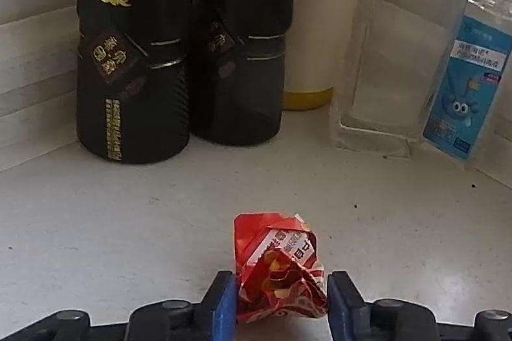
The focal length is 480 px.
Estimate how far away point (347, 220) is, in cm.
20.1
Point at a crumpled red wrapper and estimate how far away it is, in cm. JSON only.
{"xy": [279, 276], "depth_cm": 13.1}
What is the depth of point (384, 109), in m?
0.247
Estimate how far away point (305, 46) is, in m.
0.238
